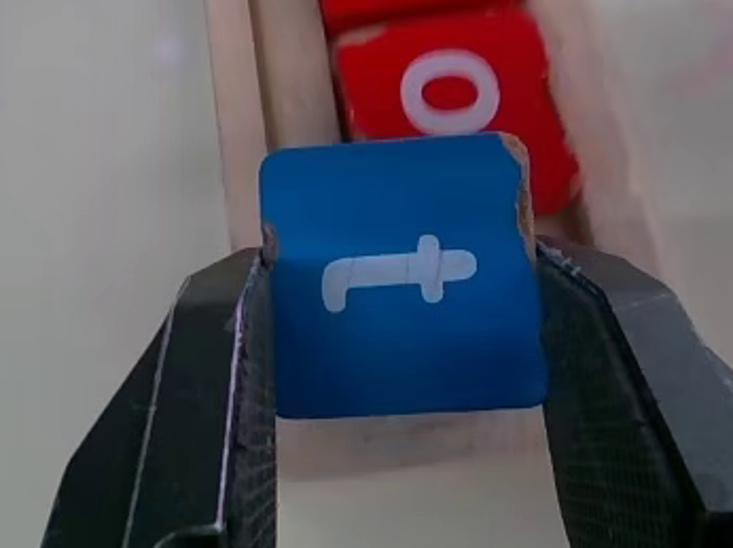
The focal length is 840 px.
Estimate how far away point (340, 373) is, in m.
0.09
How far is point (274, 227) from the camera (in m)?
0.10
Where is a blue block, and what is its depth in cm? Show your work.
Pixel: (405, 290)
Opposite edges: (392, 142), (413, 410)
Size in the image = sqrt((413 - 392)^2 + (410 - 142)^2) = 269 px
Actual size ≈ 3.1 cm
Depth = focal length * actual size / size in the image = 840 * 3.1 / 269 = 9.7 cm
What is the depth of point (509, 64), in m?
0.12
